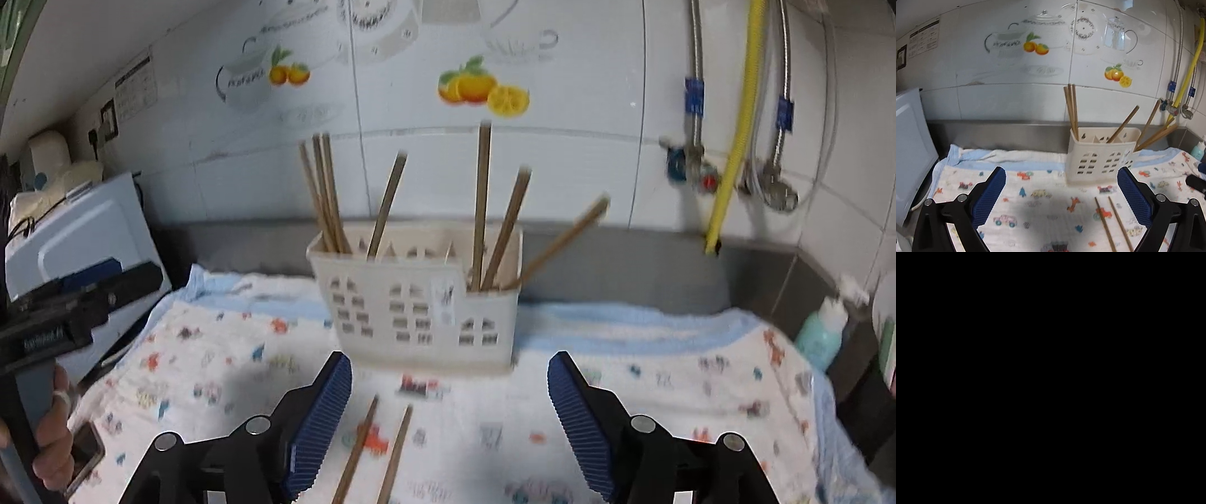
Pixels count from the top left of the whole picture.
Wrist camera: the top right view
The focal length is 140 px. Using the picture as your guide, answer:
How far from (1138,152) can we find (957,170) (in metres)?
0.51

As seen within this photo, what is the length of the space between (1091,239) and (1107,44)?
1.556 ft

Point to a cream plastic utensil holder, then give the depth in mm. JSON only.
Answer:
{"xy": [1099, 156], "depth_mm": 285}

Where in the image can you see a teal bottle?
[1200,148]

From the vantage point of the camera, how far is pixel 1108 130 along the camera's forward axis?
1.083 feet

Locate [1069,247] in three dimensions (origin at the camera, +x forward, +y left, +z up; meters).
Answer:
(0.191, -0.030, -0.231)

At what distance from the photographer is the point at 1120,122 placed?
17.10 inches

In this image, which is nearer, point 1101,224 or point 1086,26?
point 1101,224

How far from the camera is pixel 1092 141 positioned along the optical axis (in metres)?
0.34

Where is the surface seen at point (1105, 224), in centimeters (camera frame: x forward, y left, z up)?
(23.2, -11.4, -21.5)

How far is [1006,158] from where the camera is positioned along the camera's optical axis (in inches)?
15.25

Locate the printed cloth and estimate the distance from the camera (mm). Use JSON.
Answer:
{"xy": [1037, 208], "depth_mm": 272}

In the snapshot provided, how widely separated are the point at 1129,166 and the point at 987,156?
0.41 m

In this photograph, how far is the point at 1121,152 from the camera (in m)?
0.28

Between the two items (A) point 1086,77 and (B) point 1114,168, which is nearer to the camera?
(B) point 1114,168

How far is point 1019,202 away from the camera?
28.3 cm

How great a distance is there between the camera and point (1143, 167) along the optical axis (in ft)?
1.29

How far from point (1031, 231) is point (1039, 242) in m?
0.03

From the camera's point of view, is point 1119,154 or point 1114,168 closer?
point 1119,154

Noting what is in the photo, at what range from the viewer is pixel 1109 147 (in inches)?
10.78

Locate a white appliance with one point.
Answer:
[899,154]
